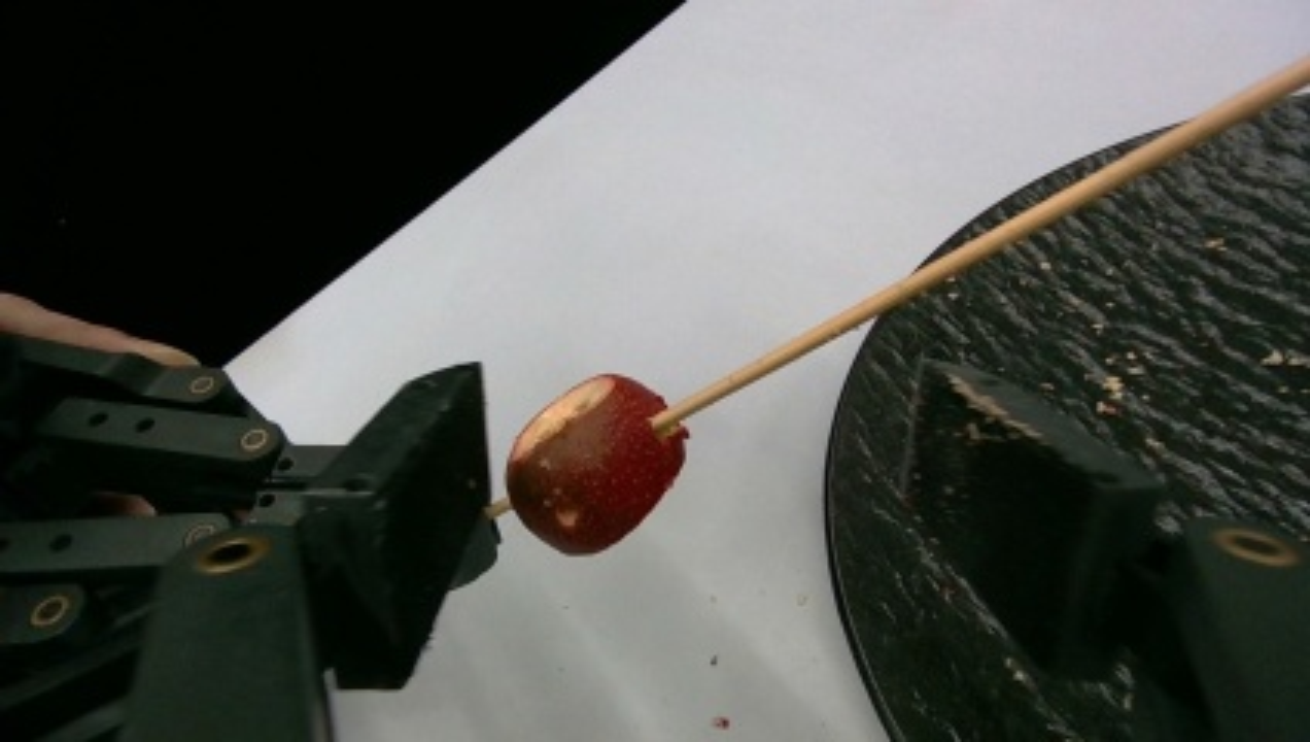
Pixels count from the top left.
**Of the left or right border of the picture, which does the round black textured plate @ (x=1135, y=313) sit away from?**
left

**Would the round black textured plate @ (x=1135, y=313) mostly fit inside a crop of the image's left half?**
no

